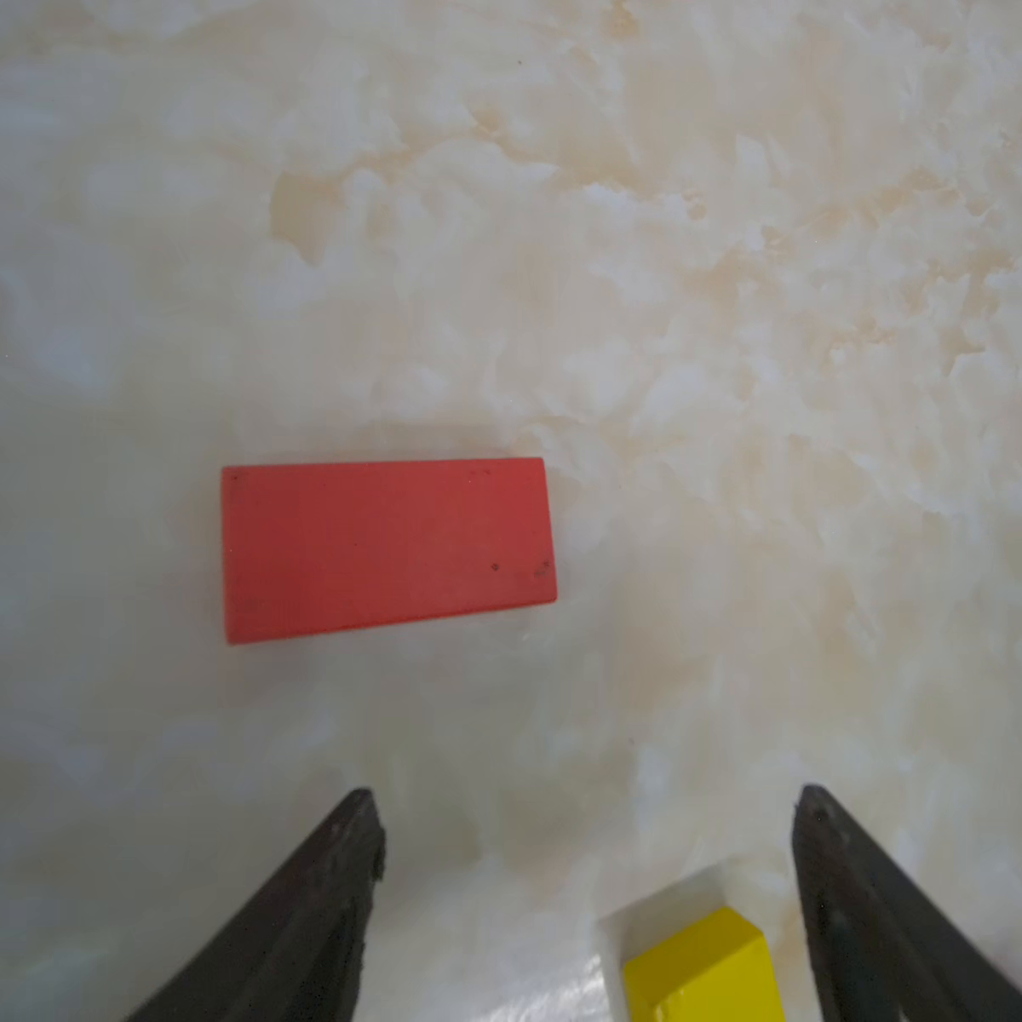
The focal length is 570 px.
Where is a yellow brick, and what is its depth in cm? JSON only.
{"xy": [702, 963], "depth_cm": 12.2}
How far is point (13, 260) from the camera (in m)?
0.105
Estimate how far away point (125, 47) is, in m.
0.118
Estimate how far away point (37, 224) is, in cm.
10.7
